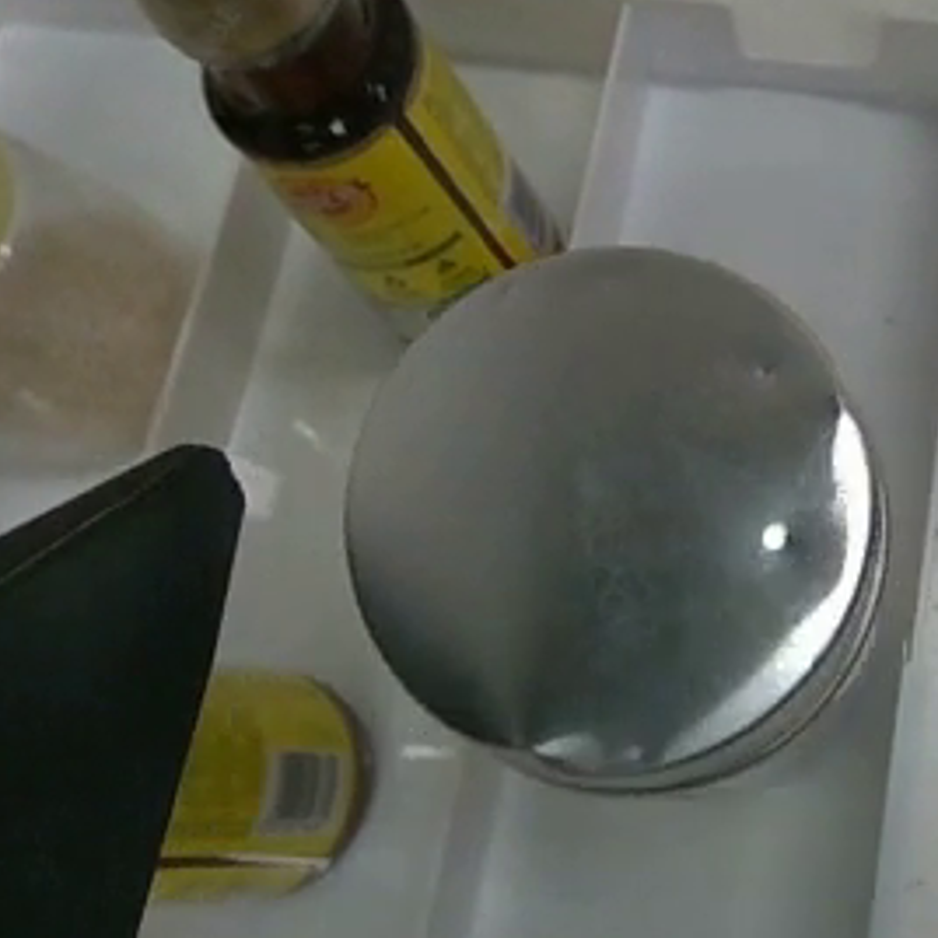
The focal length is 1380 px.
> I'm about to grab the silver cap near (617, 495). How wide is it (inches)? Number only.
2.3
